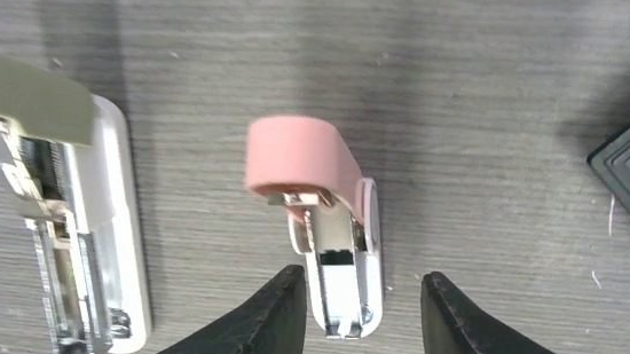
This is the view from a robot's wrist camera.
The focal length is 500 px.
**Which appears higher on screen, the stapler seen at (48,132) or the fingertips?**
the stapler seen at (48,132)

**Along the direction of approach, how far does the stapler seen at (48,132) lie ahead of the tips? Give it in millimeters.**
29 mm

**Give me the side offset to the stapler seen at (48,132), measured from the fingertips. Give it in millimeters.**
90 mm left

